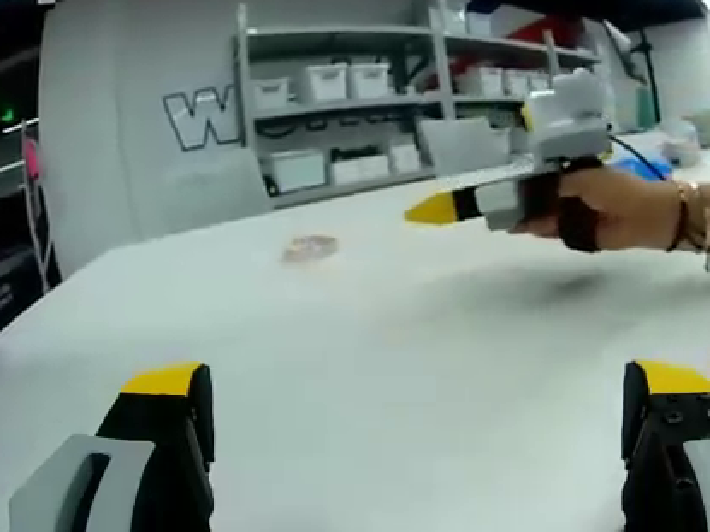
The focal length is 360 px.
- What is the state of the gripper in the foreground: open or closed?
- Wide open
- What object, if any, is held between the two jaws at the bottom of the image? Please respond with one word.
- Nothing
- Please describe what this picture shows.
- A gripper with yellow-tipped jaws faces a white table bearing a small, blurry, pinkish-brown object, while a person's hand holds a similar yellow-tipped device at the right and shelves of white bins stand in the background.
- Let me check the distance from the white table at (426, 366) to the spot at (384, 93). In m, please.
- 2.5 metres.
